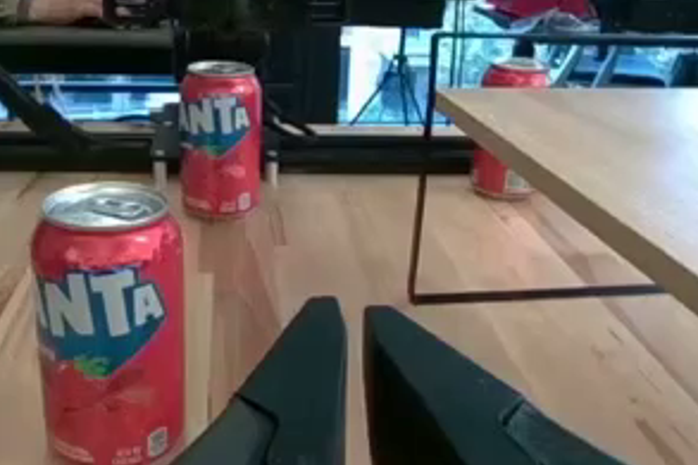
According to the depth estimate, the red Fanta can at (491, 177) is 709 mm from the camera.
